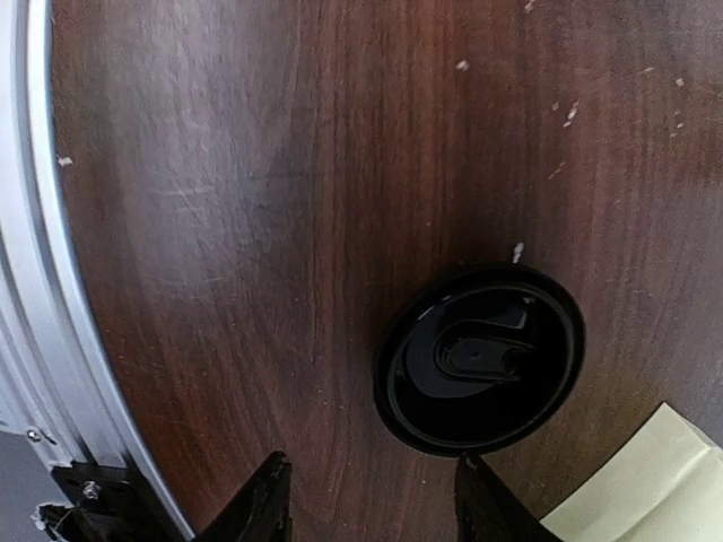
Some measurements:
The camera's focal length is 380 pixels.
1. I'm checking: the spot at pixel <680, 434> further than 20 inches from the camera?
Nope
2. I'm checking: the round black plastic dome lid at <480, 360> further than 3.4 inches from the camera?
Yep
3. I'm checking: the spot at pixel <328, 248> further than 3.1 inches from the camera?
Yep
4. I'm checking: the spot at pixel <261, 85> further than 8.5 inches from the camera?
Nope
